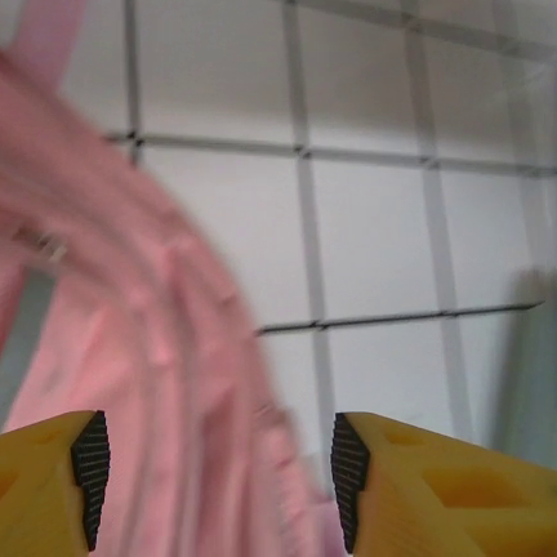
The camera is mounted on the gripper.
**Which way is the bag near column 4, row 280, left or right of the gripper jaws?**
Left

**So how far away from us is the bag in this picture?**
About 19.3cm

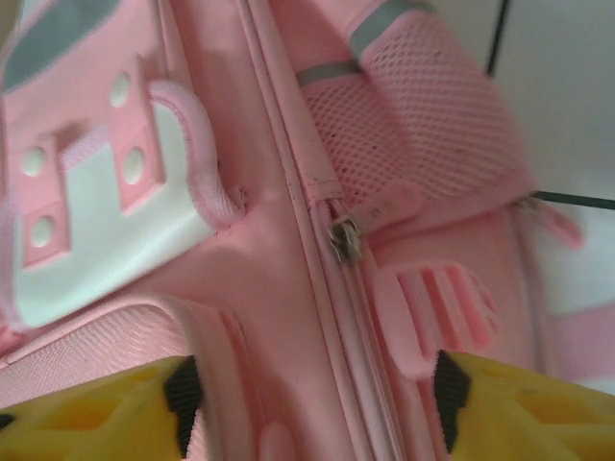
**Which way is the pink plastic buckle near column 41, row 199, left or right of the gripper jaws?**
Left

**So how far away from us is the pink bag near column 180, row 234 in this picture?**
About 12.9cm

